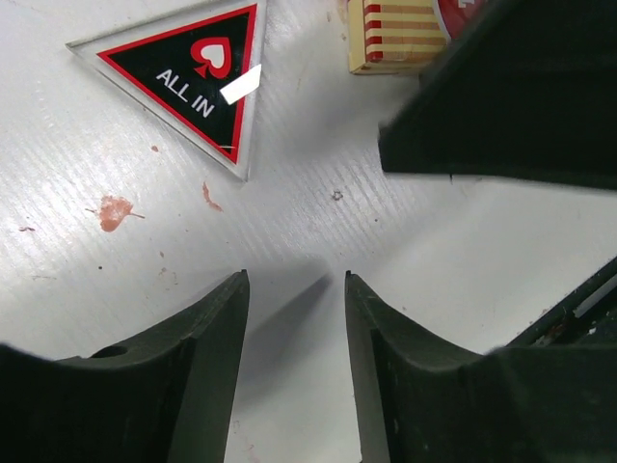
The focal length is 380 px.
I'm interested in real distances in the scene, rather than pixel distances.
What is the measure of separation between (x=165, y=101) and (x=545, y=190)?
178 mm

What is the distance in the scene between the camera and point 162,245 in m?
0.142

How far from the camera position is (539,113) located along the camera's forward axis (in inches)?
3.09

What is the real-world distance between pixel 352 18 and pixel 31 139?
121mm

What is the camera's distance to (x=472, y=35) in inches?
2.99

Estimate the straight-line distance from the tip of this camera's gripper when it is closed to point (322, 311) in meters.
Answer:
0.023

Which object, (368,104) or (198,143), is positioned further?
(368,104)

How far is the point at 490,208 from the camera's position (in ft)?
0.589

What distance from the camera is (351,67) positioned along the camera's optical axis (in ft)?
0.486

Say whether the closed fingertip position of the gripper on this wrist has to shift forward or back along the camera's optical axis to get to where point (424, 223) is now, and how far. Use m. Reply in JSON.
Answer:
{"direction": "forward", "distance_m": 0.022}

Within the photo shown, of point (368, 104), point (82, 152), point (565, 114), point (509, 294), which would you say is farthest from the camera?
point (509, 294)

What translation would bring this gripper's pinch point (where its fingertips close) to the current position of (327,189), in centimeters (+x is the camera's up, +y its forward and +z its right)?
(3.8, 0.7, 1.3)

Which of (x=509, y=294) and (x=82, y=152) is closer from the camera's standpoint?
(x=82, y=152)

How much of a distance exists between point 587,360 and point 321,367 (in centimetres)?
14.4

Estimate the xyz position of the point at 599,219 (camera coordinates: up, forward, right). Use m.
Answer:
(0.009, 0.200, 0.154)

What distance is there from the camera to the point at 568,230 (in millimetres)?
195

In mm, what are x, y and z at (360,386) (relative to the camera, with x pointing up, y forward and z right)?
(-42, 107, 14)

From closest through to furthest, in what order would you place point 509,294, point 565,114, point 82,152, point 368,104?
point 565,114
point 82,152
point 368,104
point 509,294

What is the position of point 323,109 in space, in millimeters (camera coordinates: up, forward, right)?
(51, 150, 5)

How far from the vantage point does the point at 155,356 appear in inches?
2.78

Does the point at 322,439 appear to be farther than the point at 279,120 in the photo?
Yes

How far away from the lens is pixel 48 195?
0.423 ft

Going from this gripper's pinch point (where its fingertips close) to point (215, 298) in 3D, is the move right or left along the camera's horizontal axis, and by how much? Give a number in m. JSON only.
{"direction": "left", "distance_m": 0.023}

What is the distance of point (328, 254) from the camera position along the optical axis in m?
0.160

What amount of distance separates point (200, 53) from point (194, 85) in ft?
0.036

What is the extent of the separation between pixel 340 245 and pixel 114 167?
0.301 feet

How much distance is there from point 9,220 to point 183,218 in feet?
0.186
